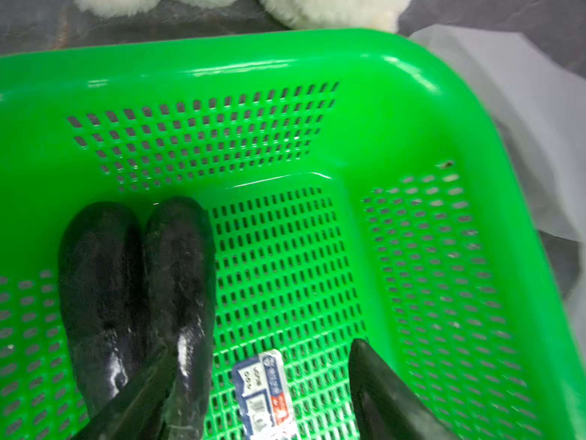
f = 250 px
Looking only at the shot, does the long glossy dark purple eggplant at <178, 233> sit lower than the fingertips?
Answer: No
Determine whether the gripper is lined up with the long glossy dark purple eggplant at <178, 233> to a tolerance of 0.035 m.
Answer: No
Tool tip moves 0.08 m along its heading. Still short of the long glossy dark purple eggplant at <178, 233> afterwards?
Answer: No
